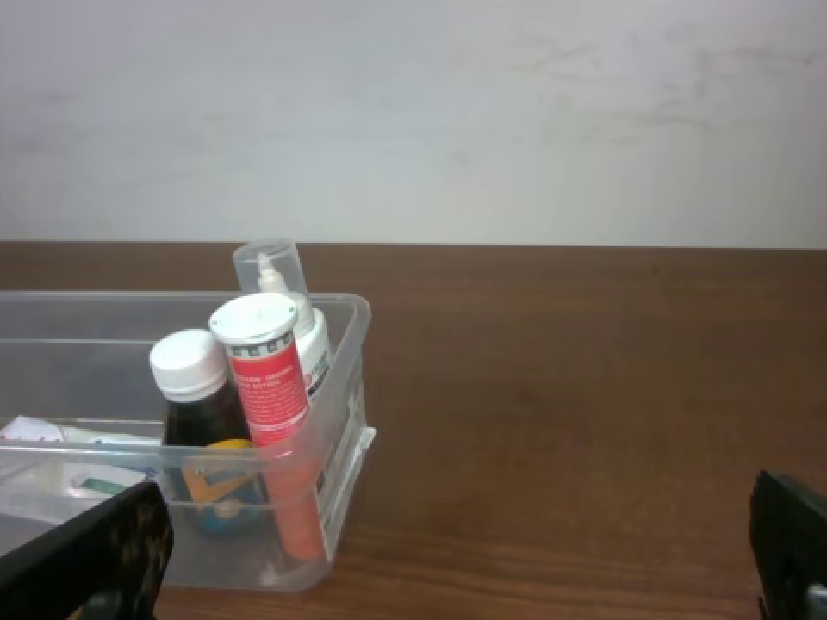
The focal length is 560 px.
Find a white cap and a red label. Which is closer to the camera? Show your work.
White cap: pixel (188, 362), depth ~ 25.1 cm
Red label: pixel (267, 376), depth ~ 22.7 cm
Comparison: 22.7 < 25.1
Answer: red label
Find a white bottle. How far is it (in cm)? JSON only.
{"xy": [310, 329], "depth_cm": 28.7}
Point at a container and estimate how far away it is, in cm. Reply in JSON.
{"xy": [4, 353], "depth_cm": 37.3}
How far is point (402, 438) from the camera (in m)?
0.360
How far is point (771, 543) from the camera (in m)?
0.082
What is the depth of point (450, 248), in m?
0.630
